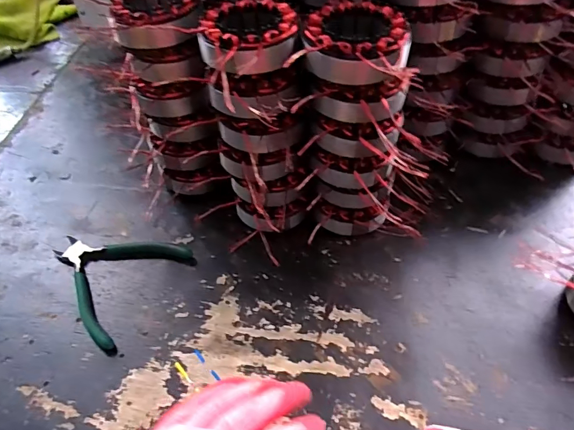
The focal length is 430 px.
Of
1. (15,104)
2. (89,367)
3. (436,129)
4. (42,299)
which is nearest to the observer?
(89,367)

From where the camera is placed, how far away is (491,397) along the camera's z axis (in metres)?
0.381

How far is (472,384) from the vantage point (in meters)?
0.388

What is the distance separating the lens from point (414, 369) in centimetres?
39.8

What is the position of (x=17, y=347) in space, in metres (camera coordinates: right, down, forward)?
(-0.262, 0.129, 0.403)

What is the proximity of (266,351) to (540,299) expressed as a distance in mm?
280

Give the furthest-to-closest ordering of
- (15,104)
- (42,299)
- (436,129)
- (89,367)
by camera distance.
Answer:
(15,104)
(436,129)
(42,299)
(89,367)

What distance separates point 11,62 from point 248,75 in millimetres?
609

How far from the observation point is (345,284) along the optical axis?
460mm

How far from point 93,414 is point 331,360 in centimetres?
21.5

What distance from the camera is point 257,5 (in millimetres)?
395

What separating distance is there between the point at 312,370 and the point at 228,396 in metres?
0.129

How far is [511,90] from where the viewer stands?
1.673 ft

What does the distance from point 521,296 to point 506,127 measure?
0.694ft

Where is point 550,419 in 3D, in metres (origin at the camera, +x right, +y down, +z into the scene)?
(0.219, 0.171, 0.370)

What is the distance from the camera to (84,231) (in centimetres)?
49.8

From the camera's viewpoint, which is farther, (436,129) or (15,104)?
(15,104)

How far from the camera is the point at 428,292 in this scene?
1.487 ft

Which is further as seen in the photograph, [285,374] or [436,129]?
[436,129]

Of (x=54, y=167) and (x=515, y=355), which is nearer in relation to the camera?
(x=515, y=355)

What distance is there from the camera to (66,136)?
1.994 ft

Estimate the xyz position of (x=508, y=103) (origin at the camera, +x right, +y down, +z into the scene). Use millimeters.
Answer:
(258, -130, 518)

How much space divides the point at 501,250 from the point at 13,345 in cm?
51.7
